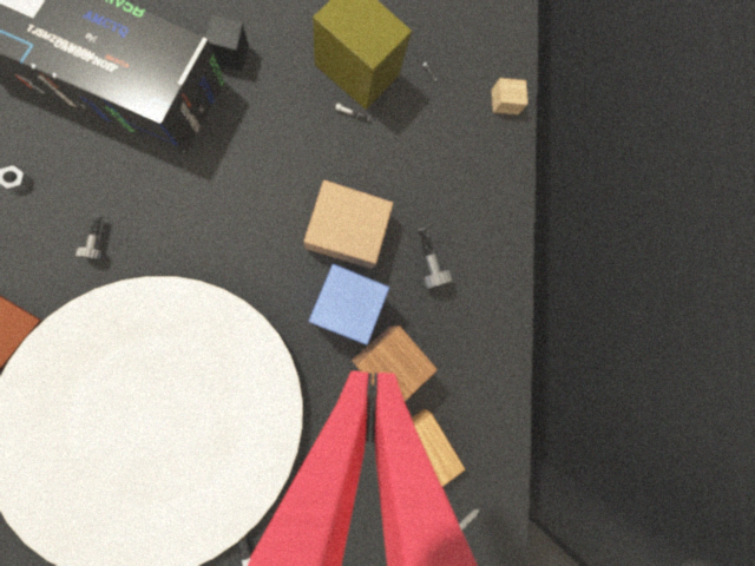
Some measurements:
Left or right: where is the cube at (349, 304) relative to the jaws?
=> left
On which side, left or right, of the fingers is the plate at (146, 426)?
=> left
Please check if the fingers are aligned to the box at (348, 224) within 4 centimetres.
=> no
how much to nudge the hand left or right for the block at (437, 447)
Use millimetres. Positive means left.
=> -59
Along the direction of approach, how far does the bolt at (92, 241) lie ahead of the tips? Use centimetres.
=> 22.4
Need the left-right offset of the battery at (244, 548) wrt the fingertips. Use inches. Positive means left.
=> +4.8
